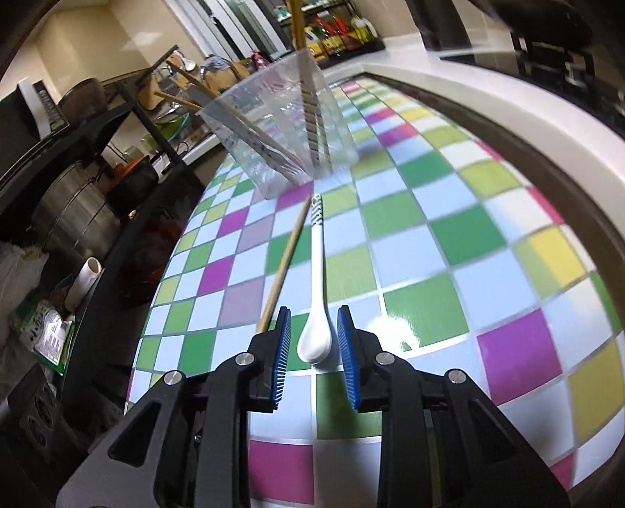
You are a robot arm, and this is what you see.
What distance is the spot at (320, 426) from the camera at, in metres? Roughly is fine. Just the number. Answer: 0.12
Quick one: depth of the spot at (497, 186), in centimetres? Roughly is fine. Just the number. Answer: 15
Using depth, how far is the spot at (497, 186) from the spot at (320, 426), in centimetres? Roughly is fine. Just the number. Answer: 23
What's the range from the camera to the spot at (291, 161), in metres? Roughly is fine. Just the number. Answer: 0.28
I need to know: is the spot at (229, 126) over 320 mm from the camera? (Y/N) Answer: N.
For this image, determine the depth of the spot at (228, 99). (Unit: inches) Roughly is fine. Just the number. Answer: 8
